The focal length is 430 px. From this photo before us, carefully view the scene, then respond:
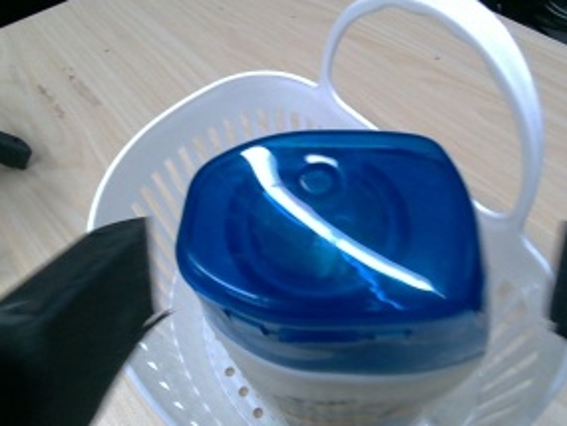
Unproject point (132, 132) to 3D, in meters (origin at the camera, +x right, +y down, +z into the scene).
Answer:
(-0.108, -0.058, 0.316)

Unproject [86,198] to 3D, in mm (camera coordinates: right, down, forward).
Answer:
(-127, -10, 287)

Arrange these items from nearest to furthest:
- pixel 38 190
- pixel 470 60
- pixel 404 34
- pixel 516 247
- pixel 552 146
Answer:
pixel 516 247, pixel 552 146, pixel 38 190, pixel 470 60, pixel 404 34

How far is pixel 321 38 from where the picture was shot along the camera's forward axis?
1.164 feet

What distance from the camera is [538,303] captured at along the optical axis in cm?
12.6

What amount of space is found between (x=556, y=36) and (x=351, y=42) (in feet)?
4.13

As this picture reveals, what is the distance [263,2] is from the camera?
39.2 cm

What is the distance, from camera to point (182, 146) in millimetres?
182

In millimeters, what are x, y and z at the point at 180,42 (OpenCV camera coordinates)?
(-87, -145, 369)

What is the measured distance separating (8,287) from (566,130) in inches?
14.18

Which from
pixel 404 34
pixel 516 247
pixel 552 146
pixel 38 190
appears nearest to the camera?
pixel 516 247

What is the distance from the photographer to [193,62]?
35.3 centimetres

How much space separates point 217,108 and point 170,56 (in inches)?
8.09

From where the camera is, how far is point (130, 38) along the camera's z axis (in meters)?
0.38

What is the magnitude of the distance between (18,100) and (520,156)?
372 millimetres

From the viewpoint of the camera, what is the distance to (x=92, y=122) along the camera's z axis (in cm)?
32.6

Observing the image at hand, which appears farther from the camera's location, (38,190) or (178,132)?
(38,190)

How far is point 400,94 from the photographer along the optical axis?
311 millimetres

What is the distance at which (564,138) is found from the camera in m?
0.27

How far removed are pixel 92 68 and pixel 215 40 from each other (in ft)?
0.34

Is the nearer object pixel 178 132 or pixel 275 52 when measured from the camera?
pixel 178 132

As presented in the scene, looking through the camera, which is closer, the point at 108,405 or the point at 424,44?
the point at 108,405

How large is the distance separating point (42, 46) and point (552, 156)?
415 millimetres
